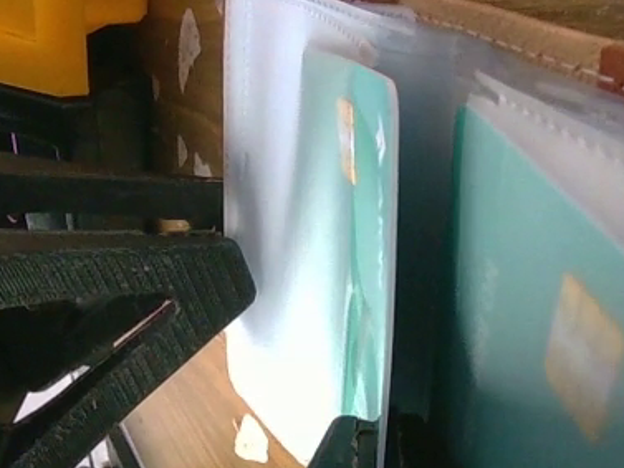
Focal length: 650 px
farther item, pixel column 528, row 22 vs pixel column 378, row 257:
pixel column 378, row 257
farther item, pixel column 446, row 245 vs pixel column 115, row 71:
pixel column 115, row 71
farther item, pixel column 307, row 414 vs pixel column 244, row 439:
pixel column 244, row 439
pixel column 475, row 283 distance from lens (cm):
8.0
